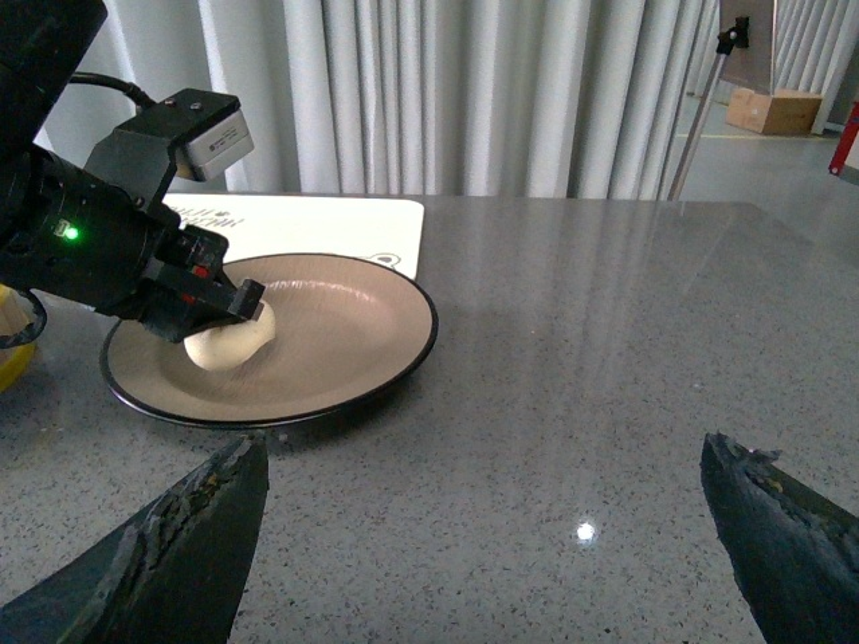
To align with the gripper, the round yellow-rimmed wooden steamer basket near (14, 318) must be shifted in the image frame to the right.
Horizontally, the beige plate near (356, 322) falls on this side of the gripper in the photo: left
